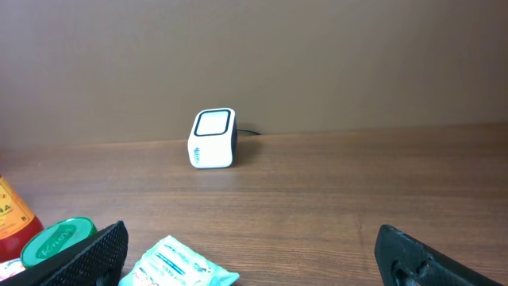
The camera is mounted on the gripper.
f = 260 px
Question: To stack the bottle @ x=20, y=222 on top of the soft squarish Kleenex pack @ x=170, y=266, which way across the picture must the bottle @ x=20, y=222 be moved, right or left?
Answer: right

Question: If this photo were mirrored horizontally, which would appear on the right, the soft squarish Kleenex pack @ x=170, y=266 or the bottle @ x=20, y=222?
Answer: the bottle

